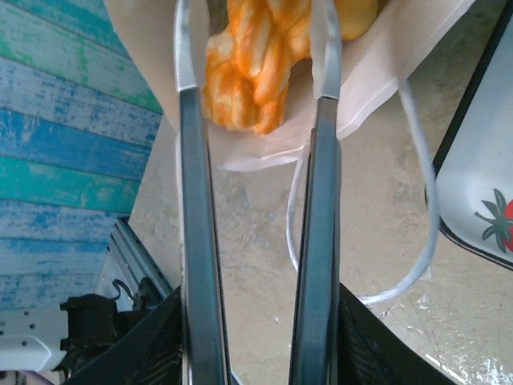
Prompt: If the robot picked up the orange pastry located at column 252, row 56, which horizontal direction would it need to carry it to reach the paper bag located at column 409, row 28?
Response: Right

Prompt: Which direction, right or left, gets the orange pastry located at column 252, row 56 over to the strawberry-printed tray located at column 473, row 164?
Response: Right

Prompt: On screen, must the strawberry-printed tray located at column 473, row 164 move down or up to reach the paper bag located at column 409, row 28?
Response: Up

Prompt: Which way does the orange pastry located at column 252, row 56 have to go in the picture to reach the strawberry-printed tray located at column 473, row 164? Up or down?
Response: Down

